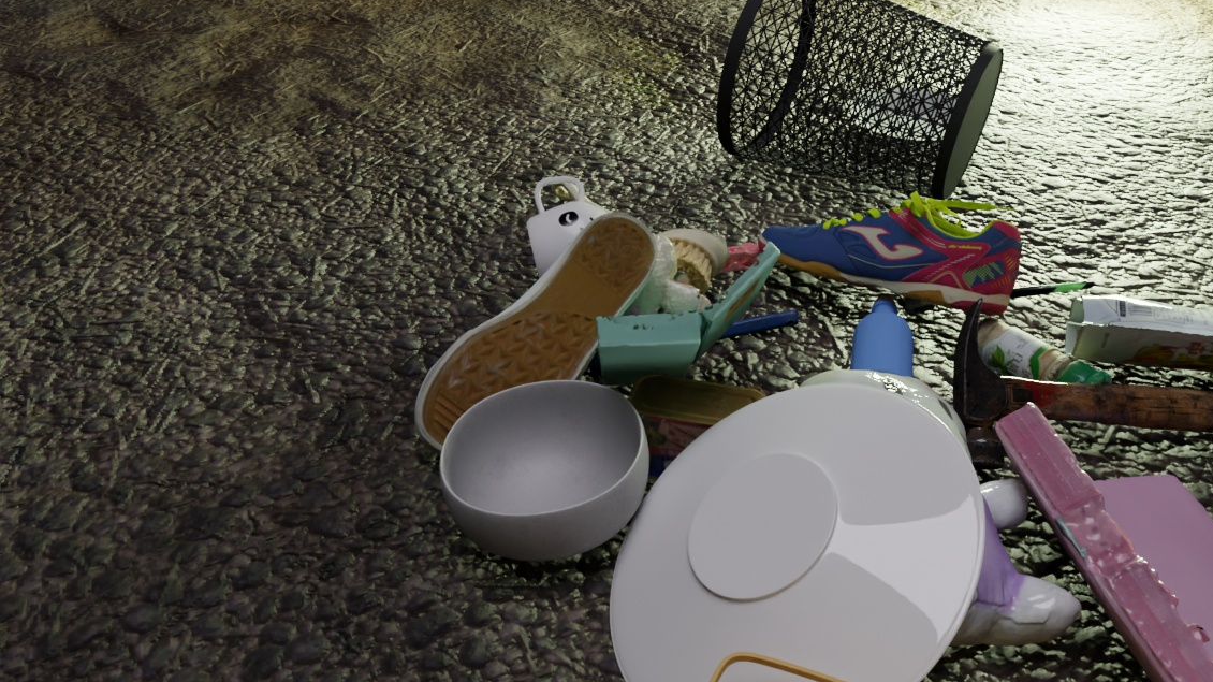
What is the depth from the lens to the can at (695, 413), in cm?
68.8
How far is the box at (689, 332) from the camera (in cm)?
69.7
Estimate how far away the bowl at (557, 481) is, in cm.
63.8
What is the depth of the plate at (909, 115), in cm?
121.9
